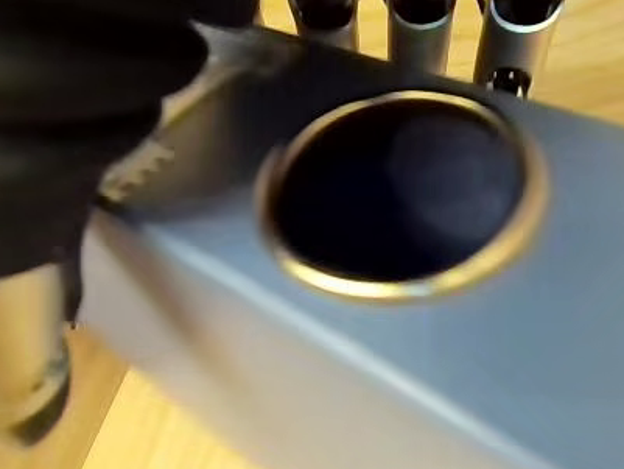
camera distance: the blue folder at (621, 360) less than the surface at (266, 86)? Yes
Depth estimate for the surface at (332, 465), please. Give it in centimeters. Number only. 10.2
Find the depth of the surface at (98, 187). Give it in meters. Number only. 0.073
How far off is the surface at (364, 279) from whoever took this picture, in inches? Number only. 2.6
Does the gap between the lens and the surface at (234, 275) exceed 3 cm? Yes
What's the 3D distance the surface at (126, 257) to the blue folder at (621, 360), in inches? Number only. 3.2
